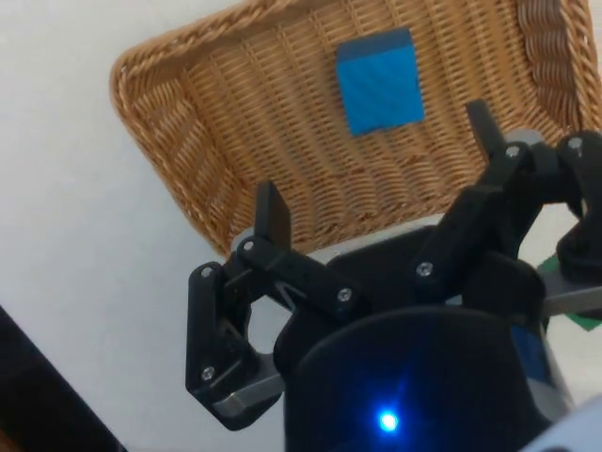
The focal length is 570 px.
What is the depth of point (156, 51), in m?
0.372
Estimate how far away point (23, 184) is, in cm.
51.6
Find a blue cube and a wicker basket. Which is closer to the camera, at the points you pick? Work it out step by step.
Blue cube: pixel (377, 65), depth: about 36.5 cm
Wicker basket: pixel (229, 101), depth: about 44.0 cm
Compare the depths: 36.5 < 44.0
Answer: blue cube
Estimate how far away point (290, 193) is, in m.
0.482
